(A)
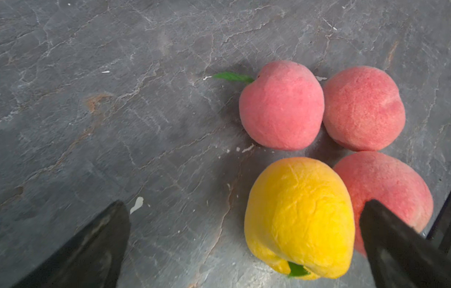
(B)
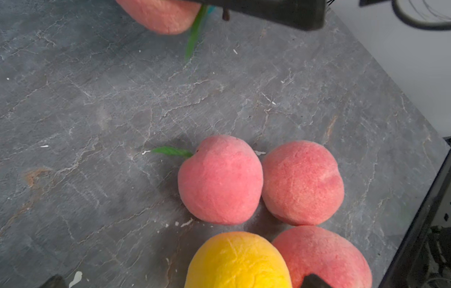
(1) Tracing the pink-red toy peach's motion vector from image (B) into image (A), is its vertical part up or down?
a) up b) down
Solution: a) up
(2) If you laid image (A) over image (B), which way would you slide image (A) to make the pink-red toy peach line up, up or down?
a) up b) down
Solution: b) down
